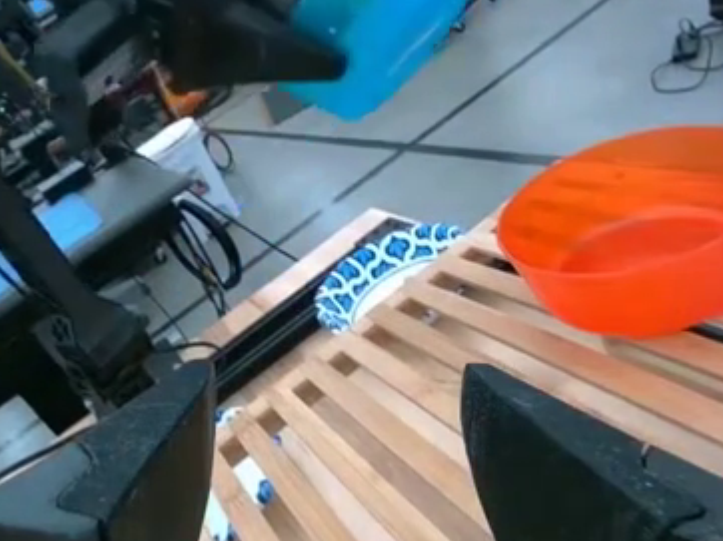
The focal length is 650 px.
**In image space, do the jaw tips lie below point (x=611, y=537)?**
No.

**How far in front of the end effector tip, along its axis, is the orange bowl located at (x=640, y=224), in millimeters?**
247 millimeters or so.

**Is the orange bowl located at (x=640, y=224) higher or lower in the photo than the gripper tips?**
The orange bowl located at (x=640, y=224) is higher in the photo.

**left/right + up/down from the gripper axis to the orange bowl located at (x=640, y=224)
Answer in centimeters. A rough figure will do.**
Move 18 centimeters to the right and 4 centimeters down.

